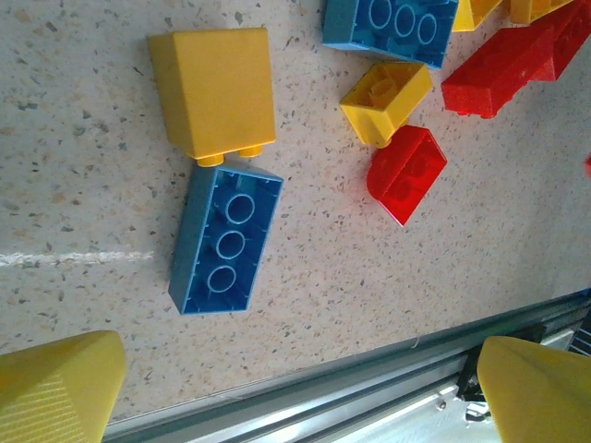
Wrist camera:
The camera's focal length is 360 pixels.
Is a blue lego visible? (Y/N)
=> Y.
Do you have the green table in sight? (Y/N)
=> N.
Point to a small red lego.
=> 406,174
